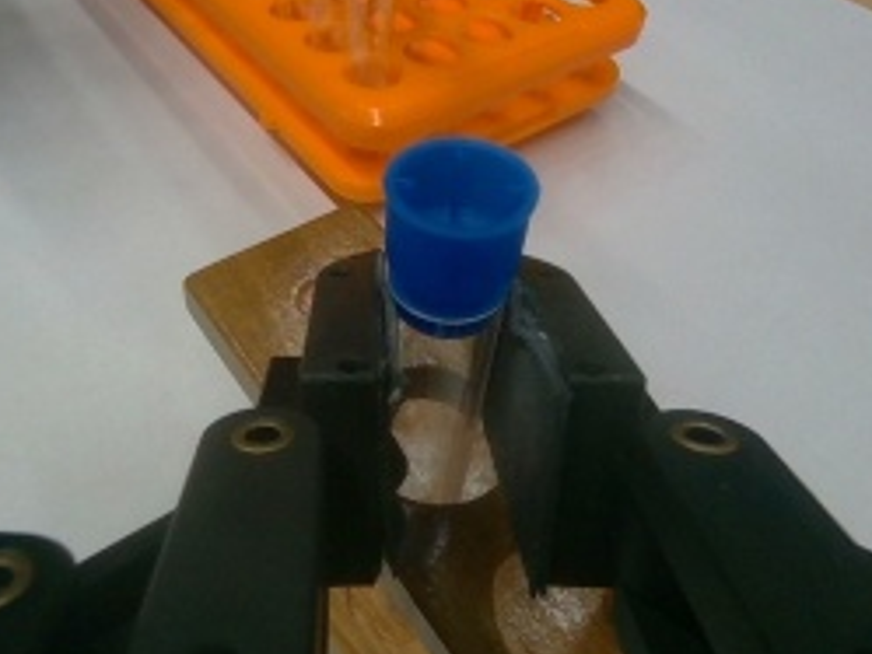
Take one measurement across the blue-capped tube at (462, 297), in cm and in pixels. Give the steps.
Physical size ≈ 4.1 cm
Endpoints: (462, 141), (462, 501)
Size in pixels = 501 - 141 = 360 px
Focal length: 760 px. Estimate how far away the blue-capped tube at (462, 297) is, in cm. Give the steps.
Depth = focal length * physical size / size in pixels = 760 * 4.1 / 360 = 8.7 cm
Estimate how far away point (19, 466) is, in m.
0.19
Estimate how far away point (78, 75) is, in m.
0.31
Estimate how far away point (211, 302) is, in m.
0.12
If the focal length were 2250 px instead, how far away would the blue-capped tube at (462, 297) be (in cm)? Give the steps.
Depth = focal length * physical size / size in pixels = 2250 * 4.1 / 360 = 25.6 cm
